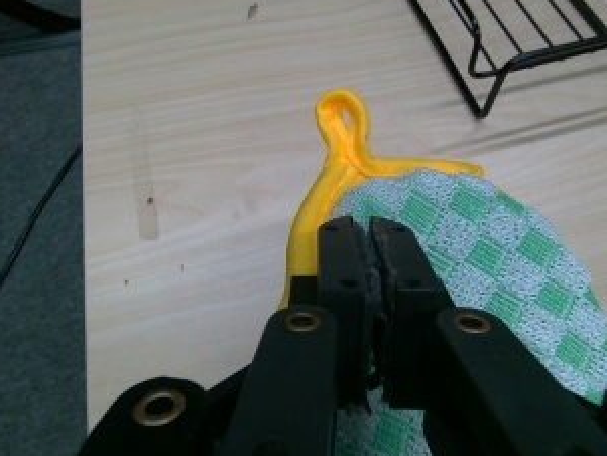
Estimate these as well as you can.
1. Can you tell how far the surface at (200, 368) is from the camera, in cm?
Looks like 19.2 centimetres.
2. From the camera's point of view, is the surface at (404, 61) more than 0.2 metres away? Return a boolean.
True
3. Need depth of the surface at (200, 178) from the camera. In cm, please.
About 23.7 centimetres.
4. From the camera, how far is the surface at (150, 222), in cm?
I'd say 22.6 centimetres.
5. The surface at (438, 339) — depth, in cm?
Maybe 7.0 centimetres.
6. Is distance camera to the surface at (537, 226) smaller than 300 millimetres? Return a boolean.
True
